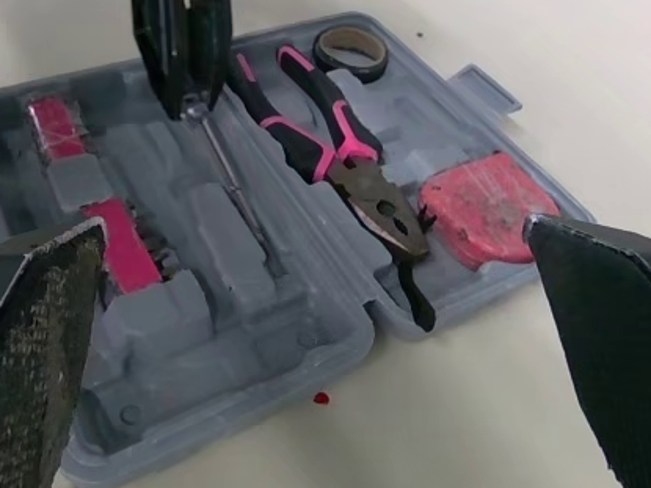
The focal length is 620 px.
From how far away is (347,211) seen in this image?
276 mm

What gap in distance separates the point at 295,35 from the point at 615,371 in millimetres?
300

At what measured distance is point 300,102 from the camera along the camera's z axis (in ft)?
1.058

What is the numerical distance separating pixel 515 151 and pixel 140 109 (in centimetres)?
19.1

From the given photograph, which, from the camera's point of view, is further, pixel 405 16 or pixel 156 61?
pixel 405 16

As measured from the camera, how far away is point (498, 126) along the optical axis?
32.5 cm

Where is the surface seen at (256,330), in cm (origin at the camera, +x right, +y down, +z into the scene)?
(-2.7, 3.3, 23.9)

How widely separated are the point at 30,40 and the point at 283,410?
0.882ft

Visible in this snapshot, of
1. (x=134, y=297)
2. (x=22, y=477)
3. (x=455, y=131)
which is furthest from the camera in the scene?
(x=455, y=131)

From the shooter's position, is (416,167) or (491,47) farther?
(491,47)

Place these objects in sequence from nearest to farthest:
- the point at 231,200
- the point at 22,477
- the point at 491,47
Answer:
the point at 22,477 < the point at 231,200 < the point at 491,47

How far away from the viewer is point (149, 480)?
0.205 metres

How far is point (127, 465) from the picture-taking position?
0.191 metres

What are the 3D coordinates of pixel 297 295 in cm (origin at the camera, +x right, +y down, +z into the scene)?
(-1.2, 2.0, 24.9)

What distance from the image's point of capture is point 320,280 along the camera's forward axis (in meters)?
0.251

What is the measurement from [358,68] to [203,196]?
128 mm

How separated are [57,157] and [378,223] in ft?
0.480

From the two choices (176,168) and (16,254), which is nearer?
(16,254)

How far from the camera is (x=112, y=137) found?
0.291 metres

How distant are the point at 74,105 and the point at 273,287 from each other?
14.0 centimetres

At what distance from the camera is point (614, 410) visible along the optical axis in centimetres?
8.5

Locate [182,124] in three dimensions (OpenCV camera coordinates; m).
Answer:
(-0.072, -0.060, 0.303)

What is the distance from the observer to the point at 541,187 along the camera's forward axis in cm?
30.0
